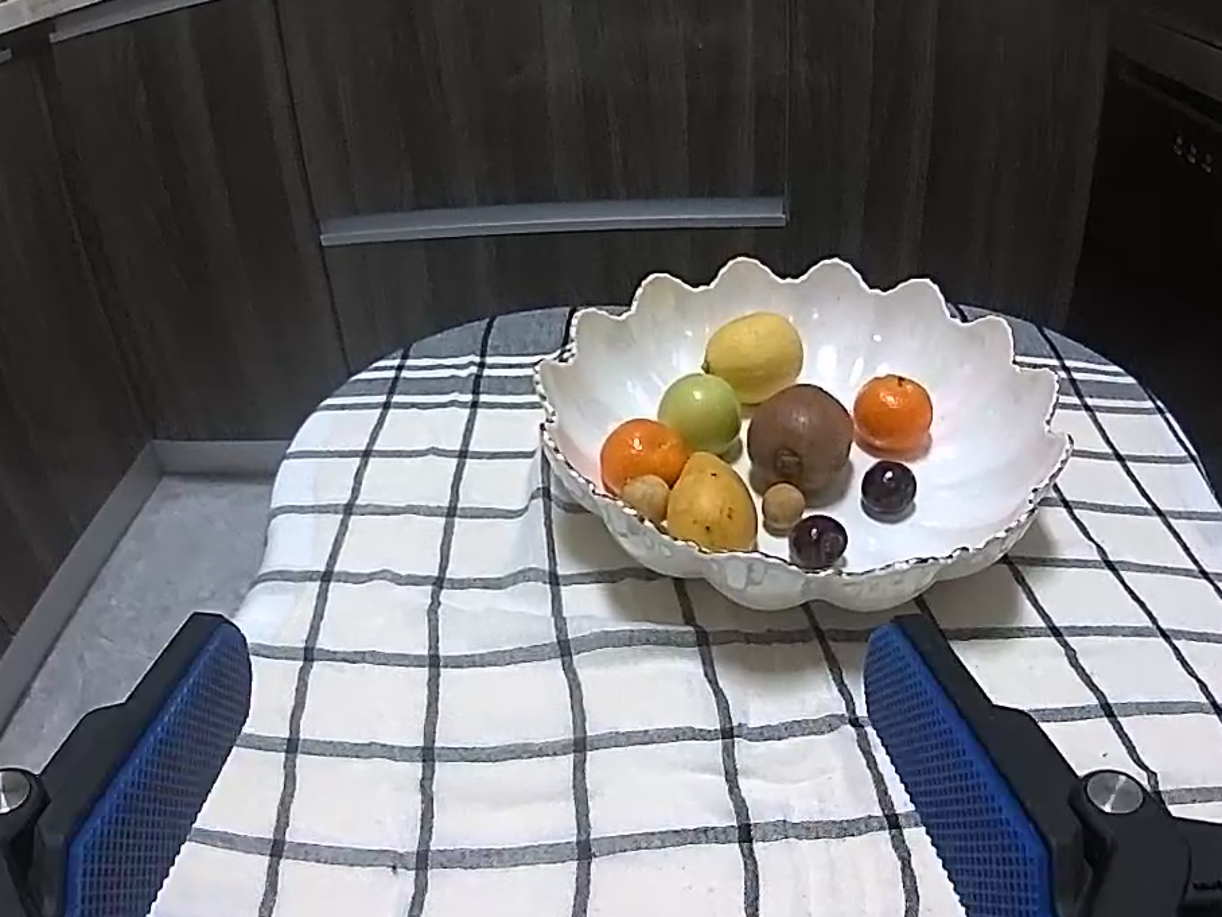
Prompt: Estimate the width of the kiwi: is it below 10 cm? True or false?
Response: True.

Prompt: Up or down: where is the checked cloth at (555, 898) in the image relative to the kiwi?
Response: down

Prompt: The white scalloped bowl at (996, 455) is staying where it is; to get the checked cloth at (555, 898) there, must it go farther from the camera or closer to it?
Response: farther

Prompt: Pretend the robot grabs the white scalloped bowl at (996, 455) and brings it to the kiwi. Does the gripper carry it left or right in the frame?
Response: left

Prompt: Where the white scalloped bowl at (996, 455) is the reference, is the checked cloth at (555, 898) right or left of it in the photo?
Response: left

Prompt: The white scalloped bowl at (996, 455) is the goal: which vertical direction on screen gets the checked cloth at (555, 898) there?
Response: up

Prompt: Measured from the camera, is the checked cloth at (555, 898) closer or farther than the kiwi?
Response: closer

